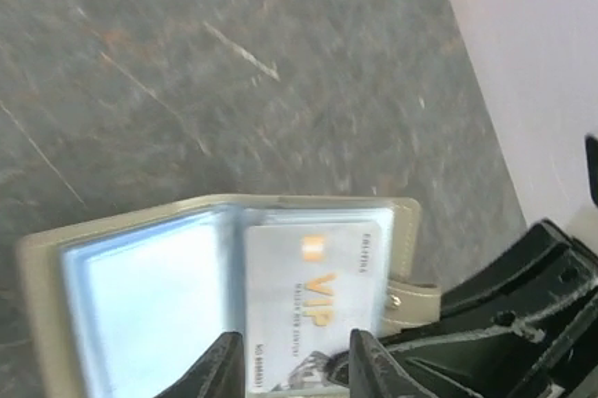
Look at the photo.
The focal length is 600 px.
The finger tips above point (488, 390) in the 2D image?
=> Yes.
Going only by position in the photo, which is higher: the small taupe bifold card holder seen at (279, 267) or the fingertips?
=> The small taupe bifold card holder seen at (279, 267).
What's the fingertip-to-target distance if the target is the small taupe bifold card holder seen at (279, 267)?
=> 86 mm.
